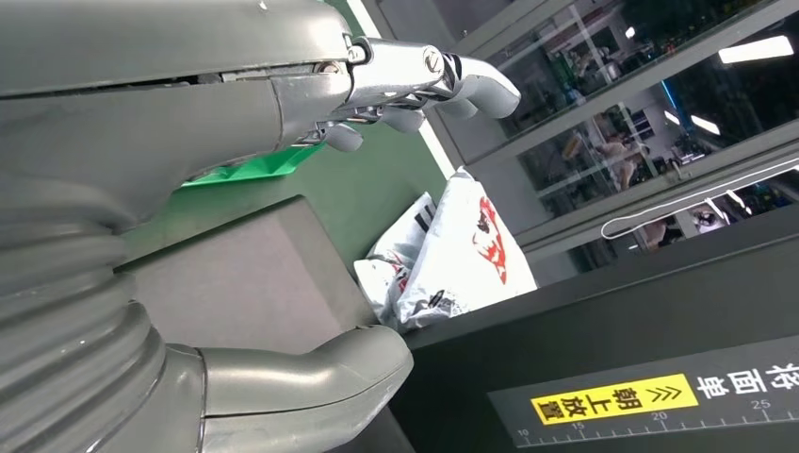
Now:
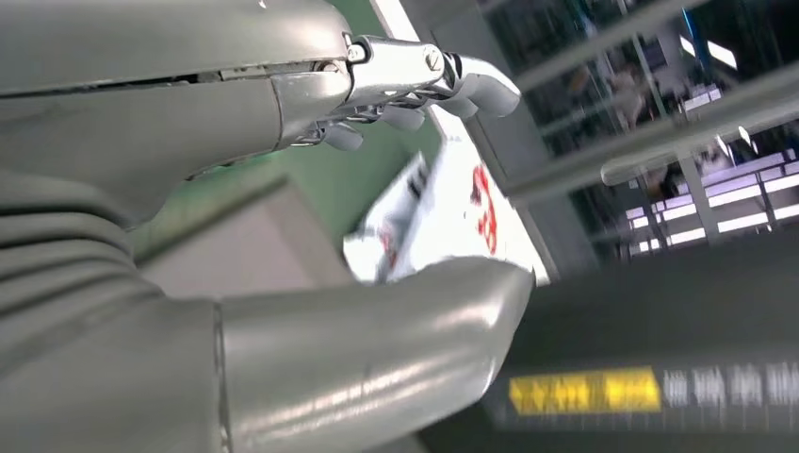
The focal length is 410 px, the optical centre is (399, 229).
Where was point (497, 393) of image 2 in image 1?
[519, 403]
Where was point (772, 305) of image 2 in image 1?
out of view
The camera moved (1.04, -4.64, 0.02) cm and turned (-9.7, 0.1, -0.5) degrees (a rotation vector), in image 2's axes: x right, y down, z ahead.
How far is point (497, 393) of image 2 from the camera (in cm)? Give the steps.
Same point in image 1: (519, 403)
Lens distortion: small
With the camera's turn undone = (519, 403) rotated by (9.7, -0.1, 0.5) degrees = (511, 327)
Parallax in y = 327 - 393 = -66 px
Pixels from centre = 327 - 229 = 98 px
Depth = (focal length * move down - pixels from centre * move ahead) / parallax = (410 * (-4.64) - 98 * 0.02) / (-66) = (-1902.4 - 1.96) / (-66) = -1904.36 / (-66) = 28.9 cm
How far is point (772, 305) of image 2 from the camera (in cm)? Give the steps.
Same point in image 1: out of view, so can't triangulate
Depth: about 18.8 cm
